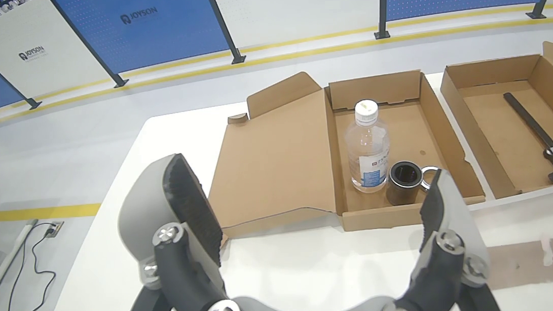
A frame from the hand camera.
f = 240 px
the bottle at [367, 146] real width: 6.1 cm
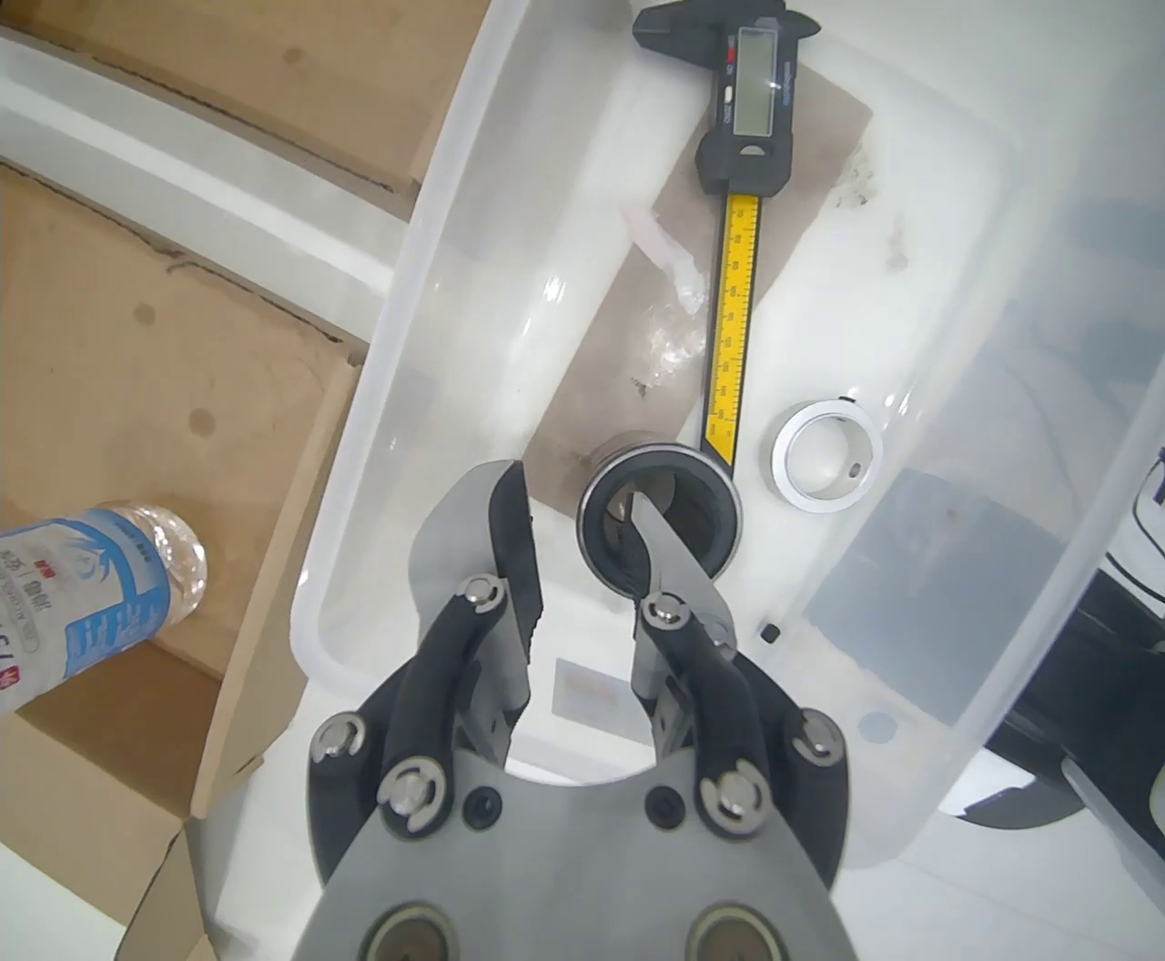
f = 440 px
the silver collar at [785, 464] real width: 4.9 cm
